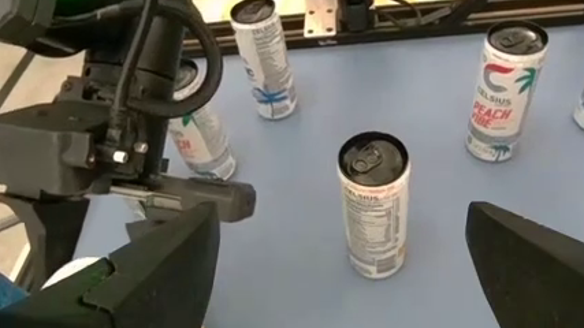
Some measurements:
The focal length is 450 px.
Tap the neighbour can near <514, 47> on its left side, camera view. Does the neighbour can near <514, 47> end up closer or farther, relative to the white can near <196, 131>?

Farther

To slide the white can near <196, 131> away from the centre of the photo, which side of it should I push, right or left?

Right

